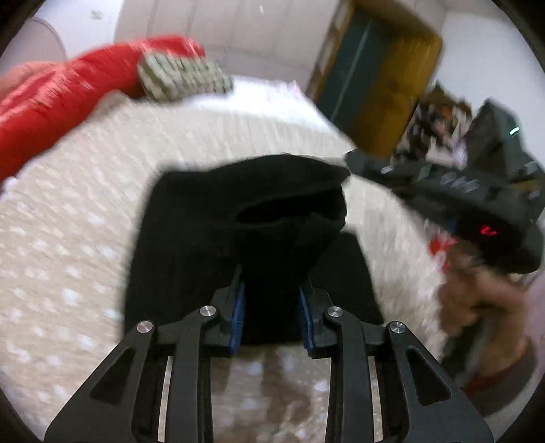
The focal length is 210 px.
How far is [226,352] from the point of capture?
67mm

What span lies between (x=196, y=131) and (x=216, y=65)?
0.60m

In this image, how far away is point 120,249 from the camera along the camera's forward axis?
179mm

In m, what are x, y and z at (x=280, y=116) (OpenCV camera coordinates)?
(0.040, -0.376, 0.670)

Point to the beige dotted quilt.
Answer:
(68, 238)

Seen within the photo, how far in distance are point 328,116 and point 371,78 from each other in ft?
3.32

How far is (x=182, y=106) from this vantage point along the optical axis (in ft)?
1.68

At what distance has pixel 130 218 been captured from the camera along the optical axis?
209mm

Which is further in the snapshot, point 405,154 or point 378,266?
point 405,154

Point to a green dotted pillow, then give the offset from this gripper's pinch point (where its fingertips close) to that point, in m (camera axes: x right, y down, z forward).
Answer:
[180,78], offset (-0.281, -0.490, 0.374)

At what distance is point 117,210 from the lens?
21.1 cm

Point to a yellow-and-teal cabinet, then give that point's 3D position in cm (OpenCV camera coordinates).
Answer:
[374, 78], at (162.2, -222.5, 237.1)

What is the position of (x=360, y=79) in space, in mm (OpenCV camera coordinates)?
(1408, -2212, 2463)

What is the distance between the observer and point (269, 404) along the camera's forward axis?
0.401ft

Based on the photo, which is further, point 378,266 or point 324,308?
point 378,266

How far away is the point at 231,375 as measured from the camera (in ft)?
0.44

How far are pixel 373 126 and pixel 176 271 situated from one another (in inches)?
123.11

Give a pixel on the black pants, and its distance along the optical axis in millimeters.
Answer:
(211, 238), 201 millimeters

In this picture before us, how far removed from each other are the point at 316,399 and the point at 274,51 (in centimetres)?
226.8

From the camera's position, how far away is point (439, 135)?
1.21 m

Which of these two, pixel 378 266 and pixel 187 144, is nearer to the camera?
pixel 378 266

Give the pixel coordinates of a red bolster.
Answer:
[68,91]
